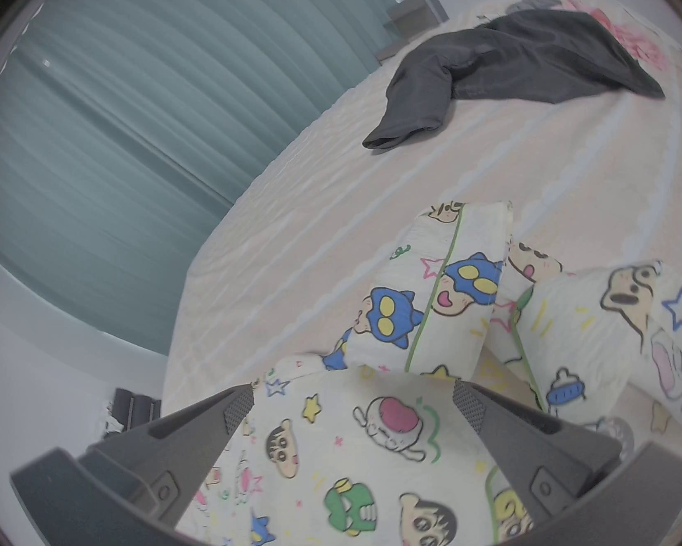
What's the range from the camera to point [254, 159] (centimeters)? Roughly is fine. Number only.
111
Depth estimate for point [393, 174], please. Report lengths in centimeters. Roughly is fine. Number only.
26
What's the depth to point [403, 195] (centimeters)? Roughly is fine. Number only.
23
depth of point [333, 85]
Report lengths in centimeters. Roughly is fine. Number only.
100
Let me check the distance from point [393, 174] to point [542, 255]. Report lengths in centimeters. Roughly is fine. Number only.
20
